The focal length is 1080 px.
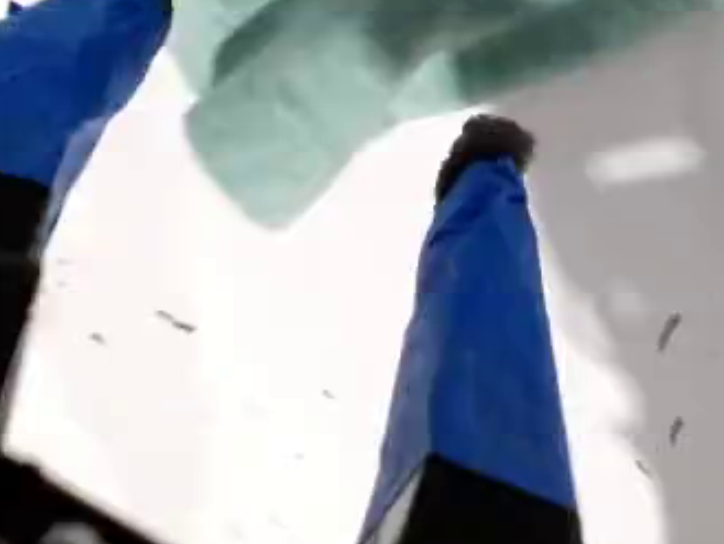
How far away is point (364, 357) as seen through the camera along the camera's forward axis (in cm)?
24.5

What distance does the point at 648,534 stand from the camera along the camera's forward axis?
243 mm

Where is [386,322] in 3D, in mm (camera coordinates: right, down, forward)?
(5, 11, 234)

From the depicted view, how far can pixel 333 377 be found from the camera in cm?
25.4

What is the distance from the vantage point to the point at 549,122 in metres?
0.181

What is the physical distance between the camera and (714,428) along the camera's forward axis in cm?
21.3

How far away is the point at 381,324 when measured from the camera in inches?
9.26

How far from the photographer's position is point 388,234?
21.6 cm

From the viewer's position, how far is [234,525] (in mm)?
316

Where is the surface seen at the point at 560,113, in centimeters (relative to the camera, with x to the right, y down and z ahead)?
(3.3, -2.7, 17.9)

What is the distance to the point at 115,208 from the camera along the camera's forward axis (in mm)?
243
